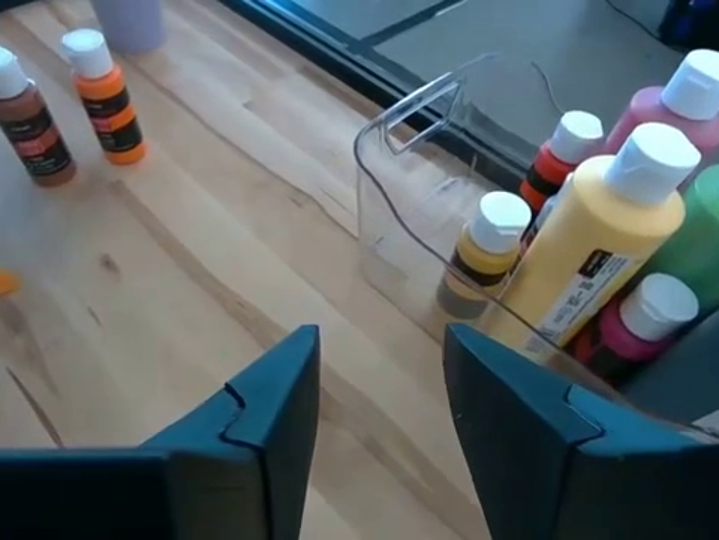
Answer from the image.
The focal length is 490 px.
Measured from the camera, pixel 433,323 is 32.9 centimeters away.
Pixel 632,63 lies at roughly 210.7 centimeters from the camera.
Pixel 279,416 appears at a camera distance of 6.6 centimeters.
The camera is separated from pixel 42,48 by 47.1 centimeters.
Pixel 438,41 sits 208.9 centimeters from the camera.
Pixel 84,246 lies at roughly 34.1 centimeters from the camera.
